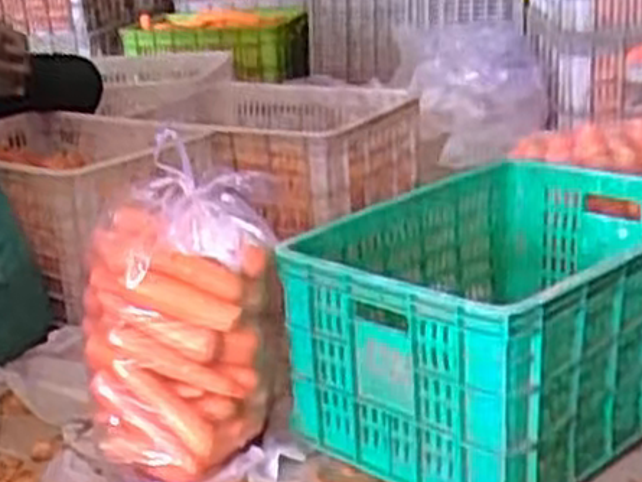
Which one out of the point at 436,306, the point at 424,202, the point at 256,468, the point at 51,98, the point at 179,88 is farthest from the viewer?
the point at 179,88

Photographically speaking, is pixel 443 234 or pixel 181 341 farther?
pixel 443 234

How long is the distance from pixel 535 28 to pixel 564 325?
1683mm

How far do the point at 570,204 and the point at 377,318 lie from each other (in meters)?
0.473

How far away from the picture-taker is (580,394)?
1.207m

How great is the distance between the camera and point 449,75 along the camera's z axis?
9.030 feet

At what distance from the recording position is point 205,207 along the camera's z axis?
1.290m

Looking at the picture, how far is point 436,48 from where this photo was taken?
2803 millimetres

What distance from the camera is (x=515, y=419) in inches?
44.54

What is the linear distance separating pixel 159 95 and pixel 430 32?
820mm

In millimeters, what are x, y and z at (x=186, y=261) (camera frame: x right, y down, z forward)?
(-156, 24, 1231)

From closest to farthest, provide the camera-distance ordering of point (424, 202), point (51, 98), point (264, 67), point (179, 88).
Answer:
1. point (424, 202)
2. point (51, 98)
3. point (179, 88)
4. point (264, 67)

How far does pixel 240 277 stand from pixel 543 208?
0.532m

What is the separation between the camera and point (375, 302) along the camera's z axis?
1190 millimetres

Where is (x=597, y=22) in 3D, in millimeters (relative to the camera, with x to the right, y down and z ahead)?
(585, -464, 2359)

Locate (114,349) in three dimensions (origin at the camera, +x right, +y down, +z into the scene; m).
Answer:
(-0.241, 0.128, 1.230)

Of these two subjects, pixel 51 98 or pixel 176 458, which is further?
pixel 51 98

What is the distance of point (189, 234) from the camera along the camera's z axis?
4.125 feet

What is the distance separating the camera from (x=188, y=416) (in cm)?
123.9

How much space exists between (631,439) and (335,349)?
35.7 cm

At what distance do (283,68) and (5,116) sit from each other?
109.5 centimetres

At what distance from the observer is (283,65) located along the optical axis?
294.8 cm

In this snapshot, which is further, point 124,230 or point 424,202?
point 424,202
